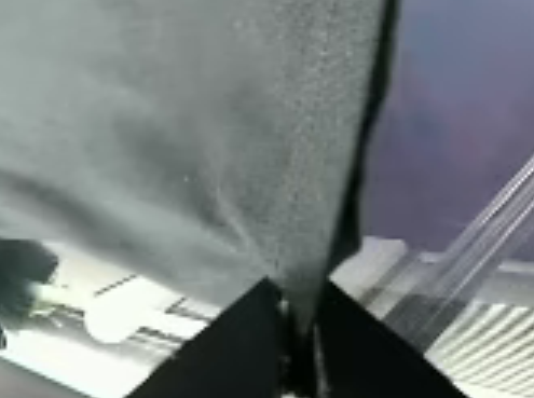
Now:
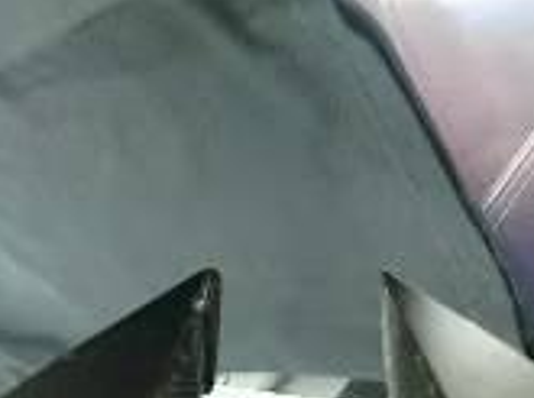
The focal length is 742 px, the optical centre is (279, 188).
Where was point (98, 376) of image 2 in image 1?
on the gripper
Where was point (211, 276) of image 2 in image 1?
on the gripper
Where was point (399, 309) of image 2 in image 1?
on the gripper
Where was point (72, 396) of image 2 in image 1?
on the gripper
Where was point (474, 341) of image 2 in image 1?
on the gripper
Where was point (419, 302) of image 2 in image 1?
on the gripper
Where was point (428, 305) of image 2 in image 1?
on the gripper
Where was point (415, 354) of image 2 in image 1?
on the gripper
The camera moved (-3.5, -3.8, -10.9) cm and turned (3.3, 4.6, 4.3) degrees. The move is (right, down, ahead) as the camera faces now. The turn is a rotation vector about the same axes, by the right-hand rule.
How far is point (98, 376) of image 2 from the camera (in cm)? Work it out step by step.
Match in image 1: it moves with the camera, so can't triangulate
Depth by eye ≈ 11.0 cm
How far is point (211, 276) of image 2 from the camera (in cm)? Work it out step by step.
Match in image 1: it moves with the camera, so can't triangulate
Depth by eye ≈ 16.0 cm
